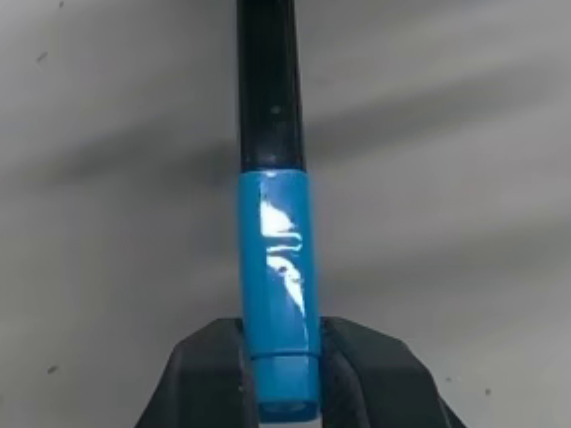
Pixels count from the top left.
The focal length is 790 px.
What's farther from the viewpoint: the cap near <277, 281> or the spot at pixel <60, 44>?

The spot at pixel <60, 44>

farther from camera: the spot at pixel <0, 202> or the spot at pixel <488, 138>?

The spot at pixel <0, 202>

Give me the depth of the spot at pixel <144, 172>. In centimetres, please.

20.7 cm

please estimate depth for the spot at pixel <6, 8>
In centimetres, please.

27.9 cm

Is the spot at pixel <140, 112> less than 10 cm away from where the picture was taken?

No

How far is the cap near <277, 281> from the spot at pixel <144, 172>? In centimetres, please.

11.4 cm

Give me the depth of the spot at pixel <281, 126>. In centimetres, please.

11.2 cm

